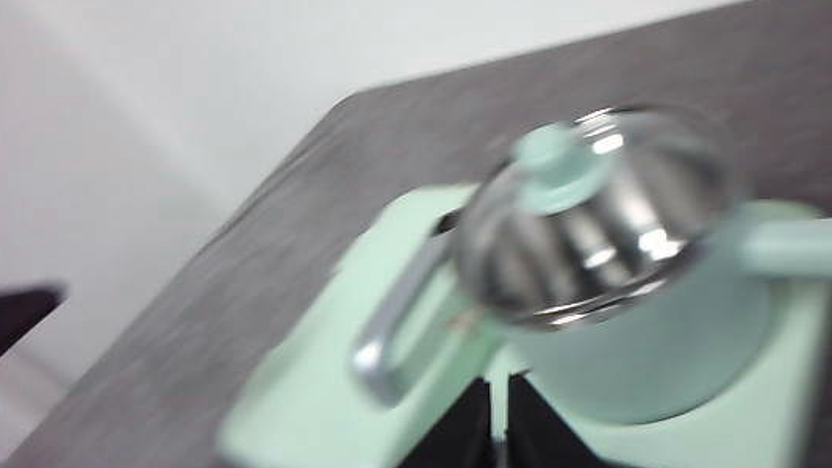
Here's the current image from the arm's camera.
[request] Okay, and how long is the lid at (599, 202)? Tell me briefly.
[reply] Maybe 15.2 centimetres.
[request] Where along the depth axis is the lid at (599, 202), counting from the camera? Tell me briefly.
[reply] Estimated at 34.2 centimetres.
